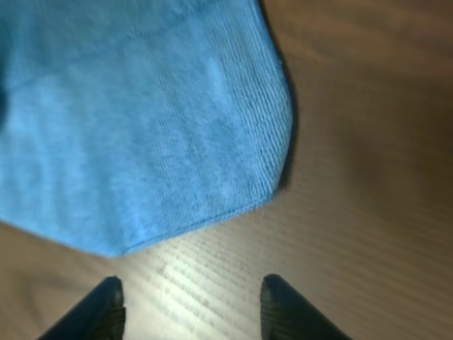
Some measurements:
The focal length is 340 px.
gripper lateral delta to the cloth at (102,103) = Left 0.06 m
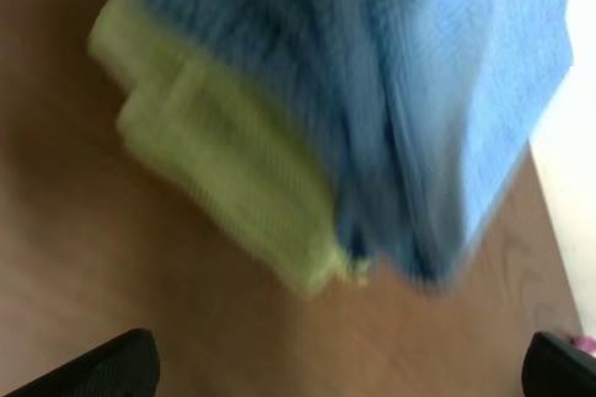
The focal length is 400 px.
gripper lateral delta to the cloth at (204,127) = Left 0.05 m
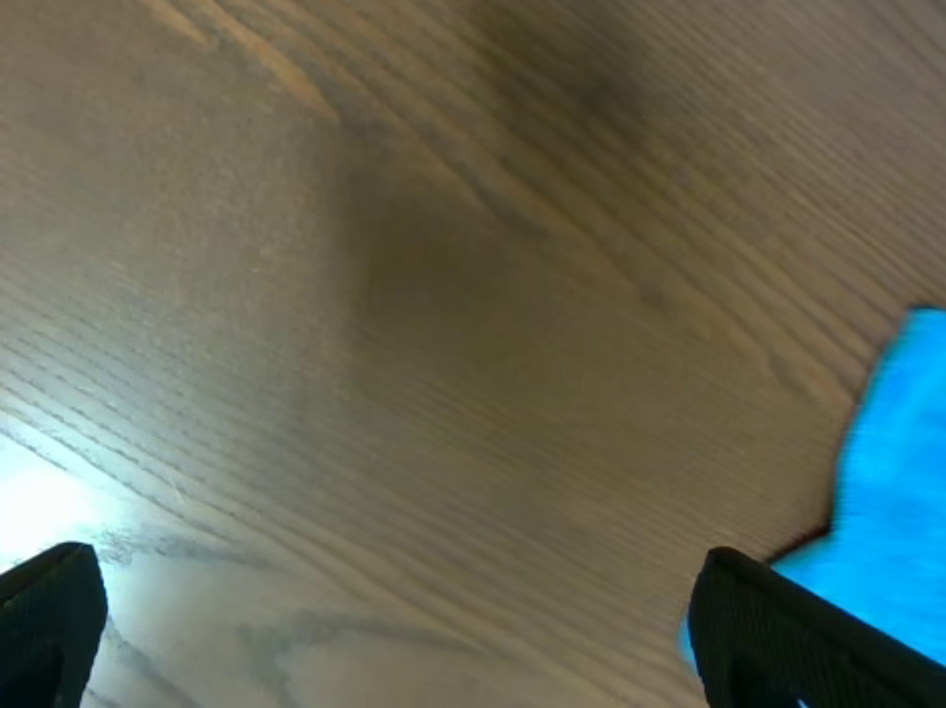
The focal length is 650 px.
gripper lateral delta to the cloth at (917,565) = Right 0.29 m
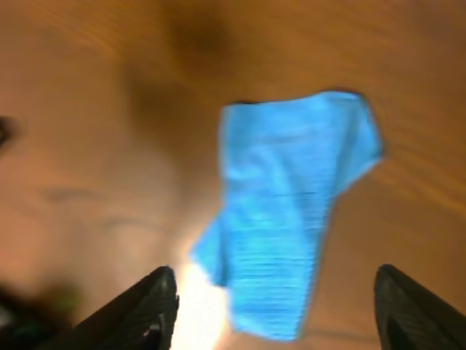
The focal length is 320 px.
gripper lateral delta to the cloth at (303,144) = Right 0.04 m
